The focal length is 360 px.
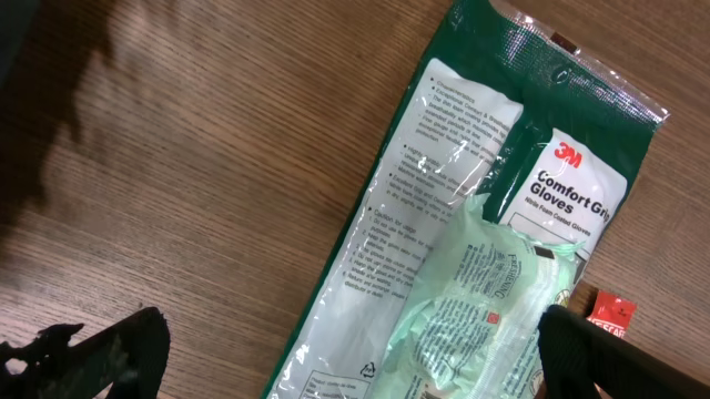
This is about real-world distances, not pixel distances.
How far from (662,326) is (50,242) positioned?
33.6 cm

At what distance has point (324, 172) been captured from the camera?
0.586 feet

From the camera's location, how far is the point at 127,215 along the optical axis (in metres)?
0.17

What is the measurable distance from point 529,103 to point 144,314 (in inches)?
7.23

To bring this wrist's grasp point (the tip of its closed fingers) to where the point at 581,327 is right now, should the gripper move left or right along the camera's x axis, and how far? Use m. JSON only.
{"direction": "right", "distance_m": 0.050}

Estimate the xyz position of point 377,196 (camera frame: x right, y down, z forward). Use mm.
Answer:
(10, -1, 166)

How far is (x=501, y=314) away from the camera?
0.498 ft

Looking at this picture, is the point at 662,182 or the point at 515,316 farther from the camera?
the point at 662,182

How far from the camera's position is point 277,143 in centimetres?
17.4

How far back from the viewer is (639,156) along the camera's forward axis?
0.20 meters

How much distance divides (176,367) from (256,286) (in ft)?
0.19

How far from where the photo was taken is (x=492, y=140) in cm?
17.3

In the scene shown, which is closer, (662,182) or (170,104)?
(170,104)

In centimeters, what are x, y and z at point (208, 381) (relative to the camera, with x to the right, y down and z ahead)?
(-7.5, 9.2, 18.1)

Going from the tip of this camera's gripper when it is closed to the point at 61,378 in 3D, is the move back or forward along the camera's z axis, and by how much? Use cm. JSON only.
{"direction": "back", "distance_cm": 3.3}

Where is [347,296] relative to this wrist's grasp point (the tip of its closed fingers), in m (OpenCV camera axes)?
(-0.003, 0.011, 0.070)

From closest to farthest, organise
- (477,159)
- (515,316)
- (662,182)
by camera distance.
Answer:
(515,316) < (477,159) < (662,182)

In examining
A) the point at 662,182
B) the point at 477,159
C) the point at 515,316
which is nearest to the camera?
the point at 515,316

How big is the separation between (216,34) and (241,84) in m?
0.03

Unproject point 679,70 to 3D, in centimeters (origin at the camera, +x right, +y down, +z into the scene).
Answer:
(18.2, -7.3, 20.1)

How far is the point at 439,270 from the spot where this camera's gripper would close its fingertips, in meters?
0.07

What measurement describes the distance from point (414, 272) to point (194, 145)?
12.0cm

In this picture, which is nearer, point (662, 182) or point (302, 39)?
point (302, 39)

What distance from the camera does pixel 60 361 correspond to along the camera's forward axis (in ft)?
0.21

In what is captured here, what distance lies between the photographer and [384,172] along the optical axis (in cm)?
16.6

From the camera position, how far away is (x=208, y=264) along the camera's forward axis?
17.5cm

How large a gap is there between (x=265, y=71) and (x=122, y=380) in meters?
0.14
